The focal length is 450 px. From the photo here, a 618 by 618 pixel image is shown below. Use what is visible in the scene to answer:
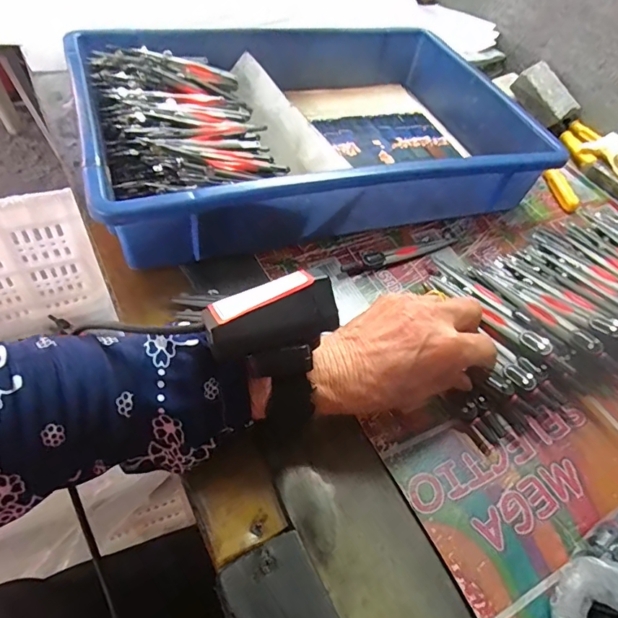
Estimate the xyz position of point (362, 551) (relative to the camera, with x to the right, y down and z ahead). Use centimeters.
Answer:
(3.1, 14.0, 26.1)

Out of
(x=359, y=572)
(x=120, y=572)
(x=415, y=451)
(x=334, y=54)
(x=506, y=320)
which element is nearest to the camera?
(x=359, y=572)

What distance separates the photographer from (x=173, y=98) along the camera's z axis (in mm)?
389

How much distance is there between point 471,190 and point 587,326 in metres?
0.162

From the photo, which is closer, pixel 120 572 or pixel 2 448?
pixel 2 448

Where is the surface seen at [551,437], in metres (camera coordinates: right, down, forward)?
(0.174, 0.092, 0.325)

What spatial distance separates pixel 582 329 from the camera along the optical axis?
344 mm

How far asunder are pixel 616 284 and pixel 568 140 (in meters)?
0.270

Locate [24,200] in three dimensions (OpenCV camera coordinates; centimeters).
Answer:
(-35.5, -13.6, 56.6)

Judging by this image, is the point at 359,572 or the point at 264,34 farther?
the point at 264,34

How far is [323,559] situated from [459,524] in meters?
0.088

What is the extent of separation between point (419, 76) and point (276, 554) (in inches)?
23.32

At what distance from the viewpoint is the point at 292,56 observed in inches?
20.82

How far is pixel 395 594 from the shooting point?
9.91 inches

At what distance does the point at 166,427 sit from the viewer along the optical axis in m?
0.244

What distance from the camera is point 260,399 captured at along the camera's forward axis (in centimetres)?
25.4

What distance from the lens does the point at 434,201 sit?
429 millimetres

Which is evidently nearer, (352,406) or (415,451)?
(352,406)

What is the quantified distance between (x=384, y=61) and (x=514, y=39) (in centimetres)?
21.9

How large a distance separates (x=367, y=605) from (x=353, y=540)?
32 mm

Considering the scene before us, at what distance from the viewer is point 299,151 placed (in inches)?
17.06

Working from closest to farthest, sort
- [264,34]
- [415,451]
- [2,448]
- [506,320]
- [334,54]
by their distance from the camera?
1. [2,448]
2. [415,451]
3. [506,320]
4. [264,34]
5. [334,54]

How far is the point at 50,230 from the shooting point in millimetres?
608
